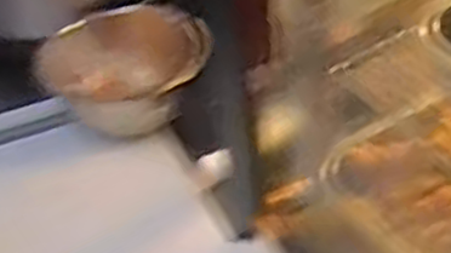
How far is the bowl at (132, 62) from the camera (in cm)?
92.7
